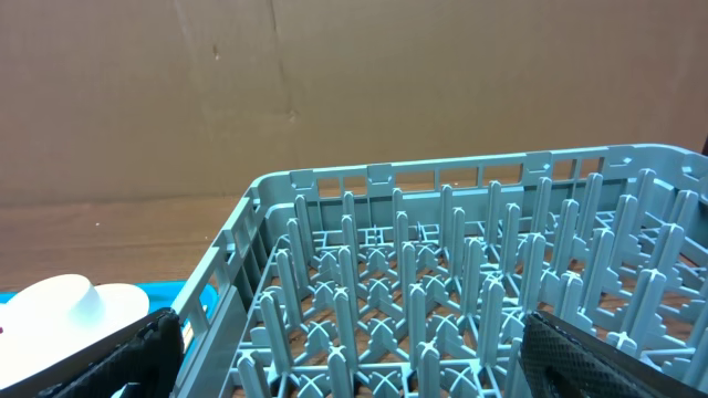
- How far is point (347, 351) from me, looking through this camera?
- Approx. 25.8 cm
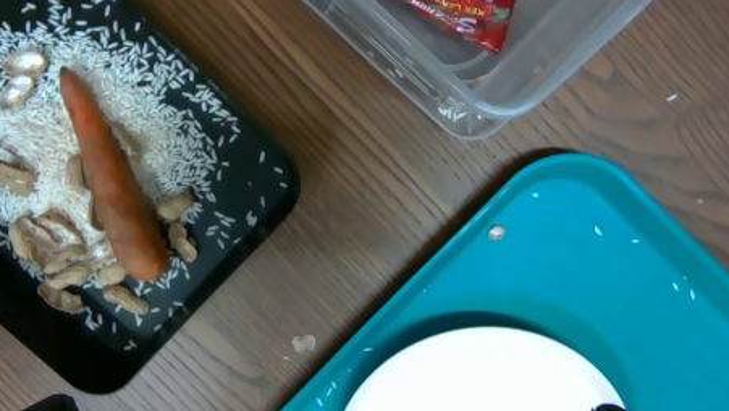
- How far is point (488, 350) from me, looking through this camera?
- Approx. 32.1 cm
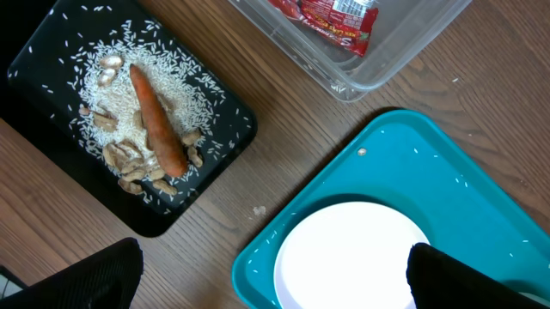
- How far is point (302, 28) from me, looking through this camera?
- Approx. 29.6 cm
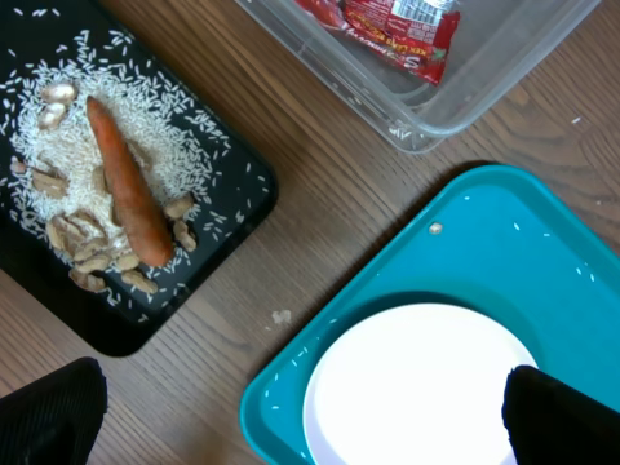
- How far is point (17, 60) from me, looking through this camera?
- Approx. 30.5 cm
